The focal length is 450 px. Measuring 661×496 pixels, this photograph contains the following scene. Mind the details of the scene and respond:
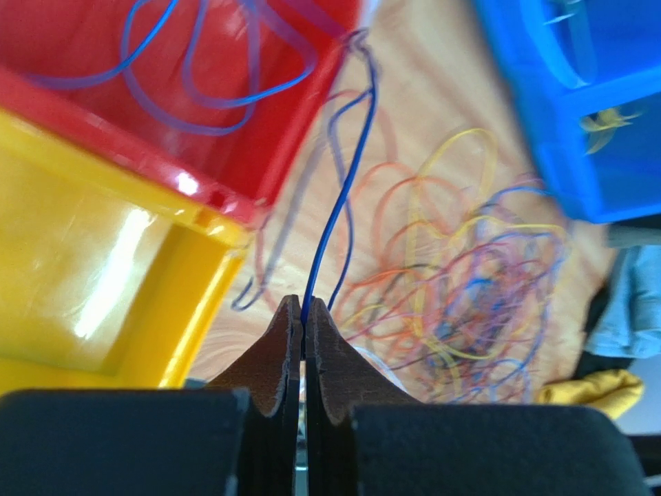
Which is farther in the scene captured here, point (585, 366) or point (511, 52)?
point (585, 366)

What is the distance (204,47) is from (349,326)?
0.225 meters

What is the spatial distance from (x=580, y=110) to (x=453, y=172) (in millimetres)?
101

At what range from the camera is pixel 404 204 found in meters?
0.357

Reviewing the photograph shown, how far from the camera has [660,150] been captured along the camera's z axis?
44.0 centimetres

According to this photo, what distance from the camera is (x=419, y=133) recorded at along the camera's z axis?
13.60 inches

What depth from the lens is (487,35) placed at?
35.7 cm

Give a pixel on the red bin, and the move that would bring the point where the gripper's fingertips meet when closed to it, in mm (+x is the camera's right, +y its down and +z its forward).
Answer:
(118, 145), offset (-63, -55, -2)

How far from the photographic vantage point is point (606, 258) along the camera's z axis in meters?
0.630

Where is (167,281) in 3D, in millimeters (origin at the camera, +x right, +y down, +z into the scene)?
(-89, 18, 240)

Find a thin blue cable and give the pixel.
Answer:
[350,178]

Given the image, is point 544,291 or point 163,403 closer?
point 163,403

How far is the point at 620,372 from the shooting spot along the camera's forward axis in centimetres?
70.2

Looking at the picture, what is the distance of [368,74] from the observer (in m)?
0.301

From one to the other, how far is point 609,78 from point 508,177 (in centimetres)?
12.4

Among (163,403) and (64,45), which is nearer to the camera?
(163,403)

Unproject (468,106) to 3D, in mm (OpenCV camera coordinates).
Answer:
(112, -115, 370)

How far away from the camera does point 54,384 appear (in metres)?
0.212

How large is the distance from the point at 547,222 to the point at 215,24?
412 mm
